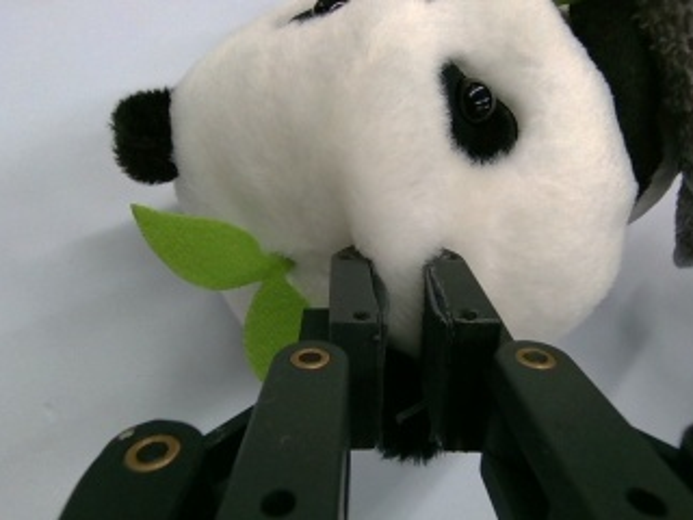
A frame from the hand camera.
The distance between the lens and the spot at pixel <468, 276> is 90 millimetres.
The distance between the lens and the spot at pixel <594, 369> is 231 millimetres.
The distance between the lens and the green felt leaf at pixel <213, 252> is 125 millimetres.
The distance between the lens and the black ear at pixel <144, 135> is 125 millimetres.
The distance between the lens and the spot at pixel <109, 241> is 168 millimetres.
The distance between the lens and the spot at pixel <401, 443> is 104 millimetres.
The green felt leaf at pixel <213, 252> and the black ear at pixel <144, 135> are 36 millimetres apart.
